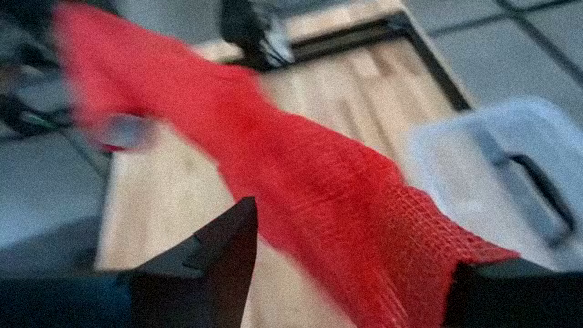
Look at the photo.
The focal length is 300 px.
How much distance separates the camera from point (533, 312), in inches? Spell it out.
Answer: Two inches.
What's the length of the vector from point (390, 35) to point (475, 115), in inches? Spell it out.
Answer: Sixteen inches.
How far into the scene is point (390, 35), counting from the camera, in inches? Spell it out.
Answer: Twenty-seven inches.
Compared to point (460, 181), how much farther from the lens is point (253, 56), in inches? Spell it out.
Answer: Eleven inches.
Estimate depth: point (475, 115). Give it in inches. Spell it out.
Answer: Fifteen inches.
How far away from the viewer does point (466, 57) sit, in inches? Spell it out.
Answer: Sixty-four inches.
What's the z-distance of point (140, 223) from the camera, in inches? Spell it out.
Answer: Twenty-three inches.
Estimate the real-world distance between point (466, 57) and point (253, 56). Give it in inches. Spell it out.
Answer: Fifty-seven inches.
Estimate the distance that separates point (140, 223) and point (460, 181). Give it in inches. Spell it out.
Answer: Twenty-two inches.
